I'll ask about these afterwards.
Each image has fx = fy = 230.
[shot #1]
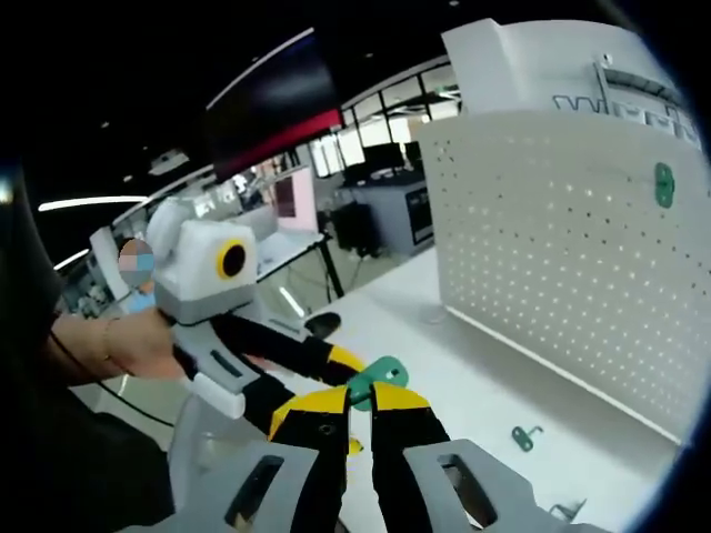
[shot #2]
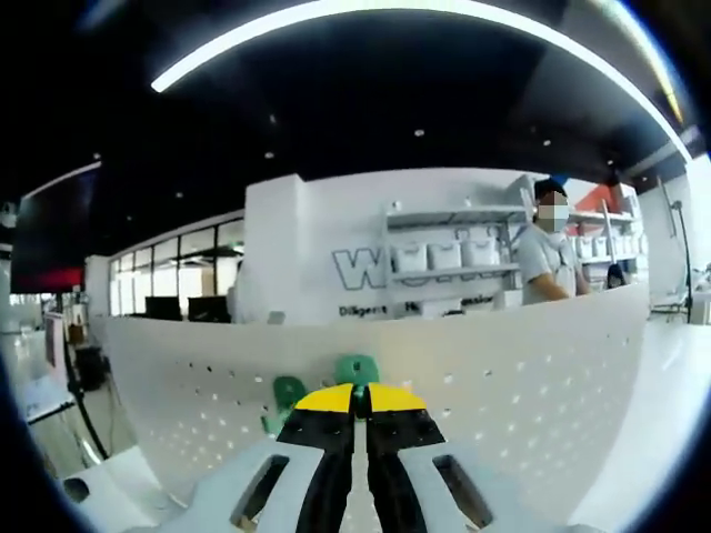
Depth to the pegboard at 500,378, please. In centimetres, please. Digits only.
12.1
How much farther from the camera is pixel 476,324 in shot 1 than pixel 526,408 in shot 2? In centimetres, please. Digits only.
30.1
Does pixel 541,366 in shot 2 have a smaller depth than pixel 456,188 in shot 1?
Yes
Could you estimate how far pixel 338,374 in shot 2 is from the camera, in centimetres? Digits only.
12.6
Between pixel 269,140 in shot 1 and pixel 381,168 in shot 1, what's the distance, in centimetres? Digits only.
245.1
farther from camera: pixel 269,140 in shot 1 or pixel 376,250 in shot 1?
pixel 376,250 in shot 1
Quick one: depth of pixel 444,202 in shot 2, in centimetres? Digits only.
256.2
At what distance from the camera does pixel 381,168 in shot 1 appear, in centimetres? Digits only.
279.1
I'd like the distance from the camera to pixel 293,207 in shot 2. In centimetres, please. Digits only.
256.7
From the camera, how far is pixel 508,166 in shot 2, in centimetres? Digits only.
237.6
